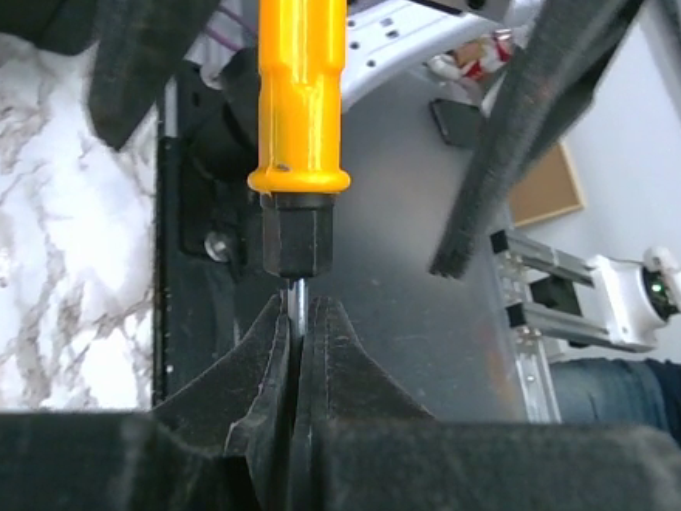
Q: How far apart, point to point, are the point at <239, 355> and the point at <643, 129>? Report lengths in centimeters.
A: ~259.3 centimeters
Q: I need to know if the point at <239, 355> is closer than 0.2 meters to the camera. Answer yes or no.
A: yes
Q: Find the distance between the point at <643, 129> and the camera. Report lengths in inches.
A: ~92.4 inches
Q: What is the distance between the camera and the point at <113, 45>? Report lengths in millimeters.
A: ~128 millimeters
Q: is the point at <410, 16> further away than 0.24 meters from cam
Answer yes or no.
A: yes
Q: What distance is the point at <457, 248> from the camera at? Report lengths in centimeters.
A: ~12.1 centimeters
